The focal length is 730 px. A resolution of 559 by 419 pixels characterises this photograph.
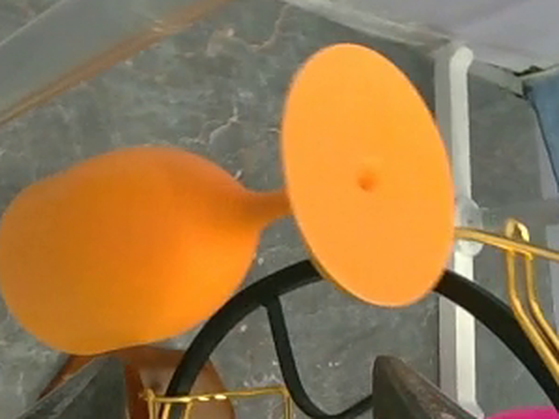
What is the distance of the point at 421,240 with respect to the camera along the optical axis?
21.7cm

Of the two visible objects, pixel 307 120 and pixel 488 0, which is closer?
pixel 307 120

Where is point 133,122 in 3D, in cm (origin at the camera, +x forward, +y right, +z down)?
(47.3, -9.4, -5.5)

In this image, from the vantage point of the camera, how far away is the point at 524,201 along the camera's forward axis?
0.840m

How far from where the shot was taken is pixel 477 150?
781 mm

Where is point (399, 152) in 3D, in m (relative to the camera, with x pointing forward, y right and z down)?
(0.220, 0.035, -0.016)

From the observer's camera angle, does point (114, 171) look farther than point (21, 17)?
No

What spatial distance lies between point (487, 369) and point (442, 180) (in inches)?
21.38

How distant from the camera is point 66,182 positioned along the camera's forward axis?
273mm

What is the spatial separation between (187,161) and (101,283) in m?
0.053

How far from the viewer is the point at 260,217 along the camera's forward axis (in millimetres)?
244

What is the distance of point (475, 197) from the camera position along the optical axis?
0.761 m

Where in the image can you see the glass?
(124,253)

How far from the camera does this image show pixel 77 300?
26.7 centimetres

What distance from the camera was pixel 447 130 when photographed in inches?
28.23

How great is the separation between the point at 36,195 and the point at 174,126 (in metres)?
0.220

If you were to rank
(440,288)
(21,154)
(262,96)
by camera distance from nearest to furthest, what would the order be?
(440,288), (21,154), (262,96)

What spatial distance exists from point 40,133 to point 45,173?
2.3cm
